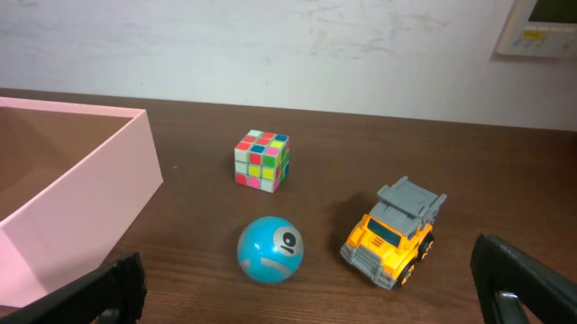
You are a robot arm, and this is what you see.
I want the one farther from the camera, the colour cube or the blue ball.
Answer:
the colour cube
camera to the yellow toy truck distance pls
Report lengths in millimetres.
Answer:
252mm
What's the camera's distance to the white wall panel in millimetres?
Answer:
482mm
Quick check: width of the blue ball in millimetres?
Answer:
57mm
